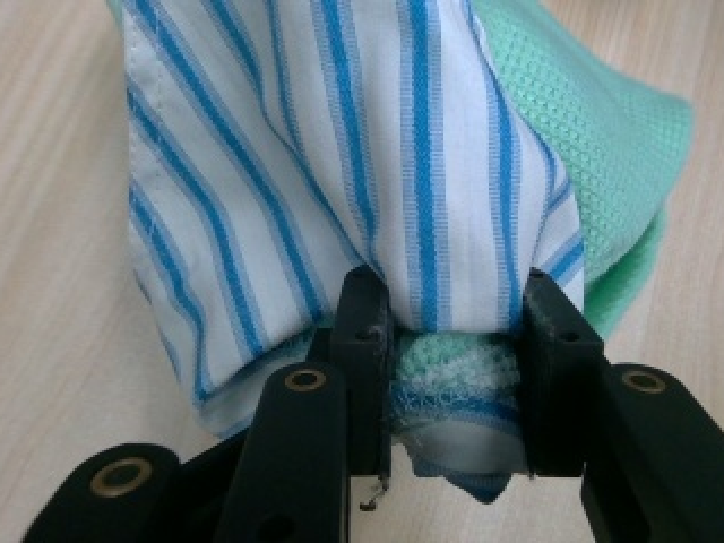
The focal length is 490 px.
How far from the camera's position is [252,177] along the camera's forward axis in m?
0.101

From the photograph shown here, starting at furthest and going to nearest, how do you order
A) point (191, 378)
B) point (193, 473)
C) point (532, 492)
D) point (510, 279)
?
point (532, 492), point (191, 378), point (510, 279), point (193, 473)

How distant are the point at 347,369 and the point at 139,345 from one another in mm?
89

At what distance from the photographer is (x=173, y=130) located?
0.102 m

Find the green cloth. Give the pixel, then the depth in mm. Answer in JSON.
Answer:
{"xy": [600, 125], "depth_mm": 97}

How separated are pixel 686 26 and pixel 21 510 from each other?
0.258 metres

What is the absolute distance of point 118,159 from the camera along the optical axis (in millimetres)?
149

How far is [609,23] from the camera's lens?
16.7 cm

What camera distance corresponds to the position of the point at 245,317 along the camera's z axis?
0.101 m

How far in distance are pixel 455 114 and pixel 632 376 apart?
0.049 metres

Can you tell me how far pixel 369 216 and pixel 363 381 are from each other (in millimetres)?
29

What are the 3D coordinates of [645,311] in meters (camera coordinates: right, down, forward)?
(0.092, 0.013, 0.152)

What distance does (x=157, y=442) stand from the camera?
138mm

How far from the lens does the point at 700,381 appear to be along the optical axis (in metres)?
0.149

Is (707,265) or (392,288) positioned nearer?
(392,288)

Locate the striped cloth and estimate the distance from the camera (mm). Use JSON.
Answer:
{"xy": [374, 159], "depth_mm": 83}

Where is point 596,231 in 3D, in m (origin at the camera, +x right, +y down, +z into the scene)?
(0.049, -0.008, 0.098)

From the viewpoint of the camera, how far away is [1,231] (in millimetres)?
144

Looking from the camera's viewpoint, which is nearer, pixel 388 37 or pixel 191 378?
pixel 388 37
